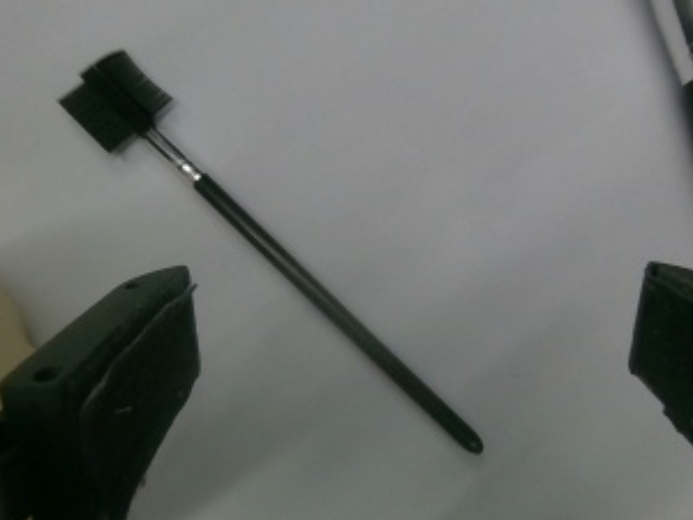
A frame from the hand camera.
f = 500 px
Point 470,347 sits 15.0cm from the camera.
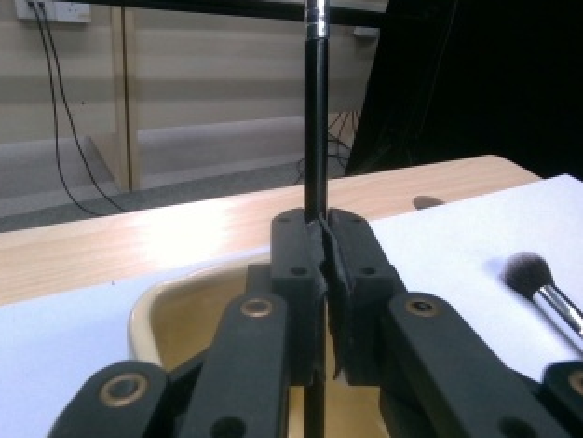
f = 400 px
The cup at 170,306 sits 12.5cm from the camera.
